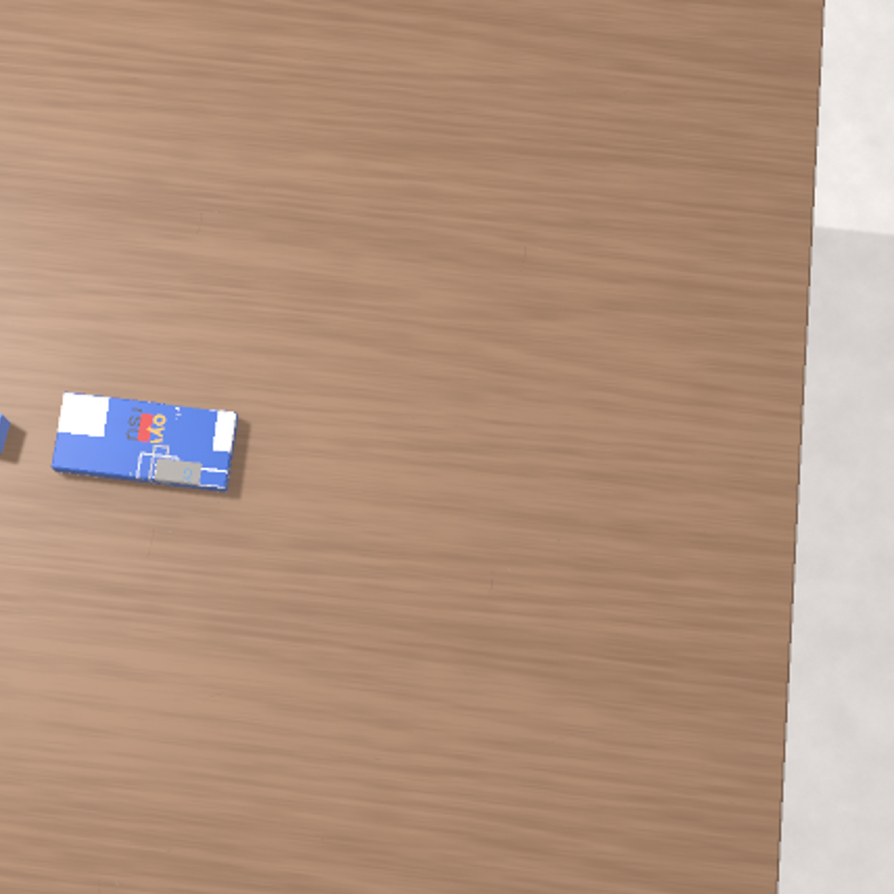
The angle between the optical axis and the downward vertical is 14°.
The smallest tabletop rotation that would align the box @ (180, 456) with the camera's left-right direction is 6°.
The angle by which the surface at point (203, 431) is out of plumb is 90°.
